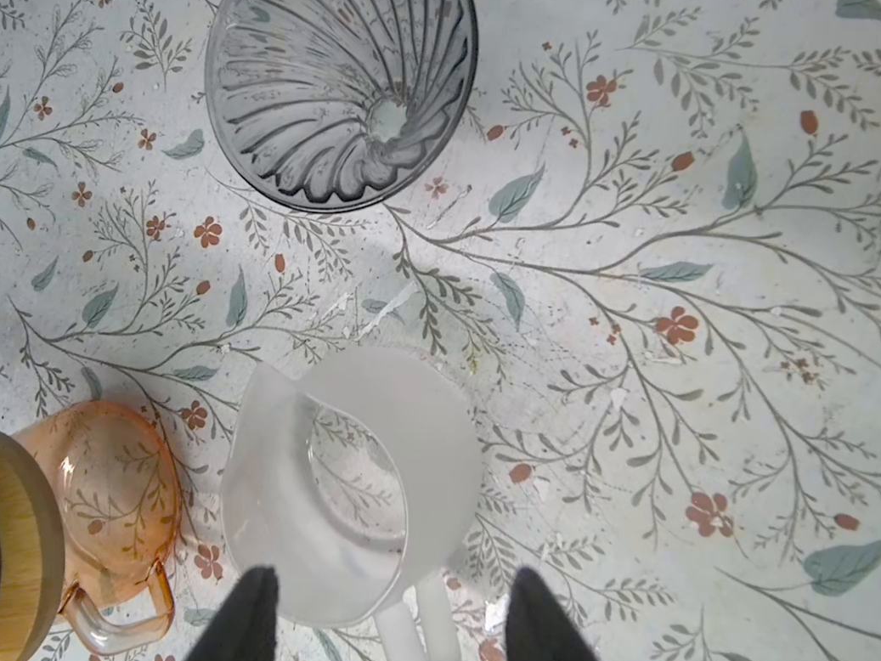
- If the goal is to move the gripper toward the orange carafe at (109, 499), is the correct sideways direction left or right?
- left
- For the gripper to distance itself from the frosted carafe at (354, 483), does it need to move left or right?
- right
